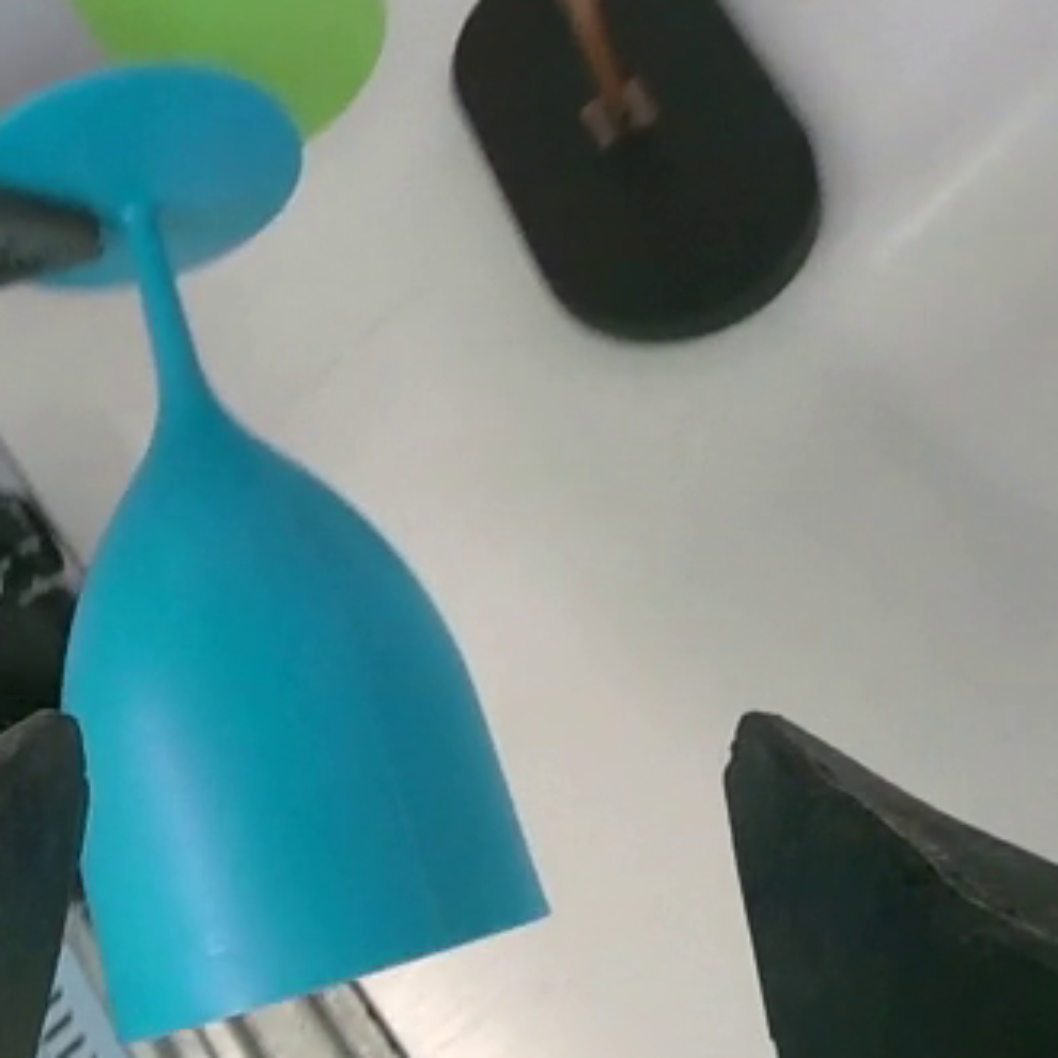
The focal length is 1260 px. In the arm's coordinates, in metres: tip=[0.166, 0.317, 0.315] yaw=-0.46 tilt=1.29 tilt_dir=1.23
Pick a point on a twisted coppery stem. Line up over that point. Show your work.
Twisted coppery stem: at (620, 104)
Where the gripper would land: (767, 952)
Gap right in the picture ≈ -0.021 m
Gap up in the picture ≈ 0.340 m
Picture right, in the arm's axes = (cos(yaw), sin(yaw)) = (cos(-0.46), sin(-0.46)) = (0.896, -0.444)
Picture up, in the arm's axes = (-sin(yaw), cos(yaw)) = (0.444, 0.896)
Move = gap right · picture right + gap up · picture up = -0.021 · (0.896, -0.444) + 0.340 · (0.444, 0.896) = (0.132, 0.314) m
New position = tip + move = (0.166, 0.317) + (0.132, 0.314) = (0.298, 0.631) m
Distance to move = √(0.132² + 0.314²) = 0.341 m
Lined up to begin with (within 0.02 m)? 0.341 ≥ 0.02, so no
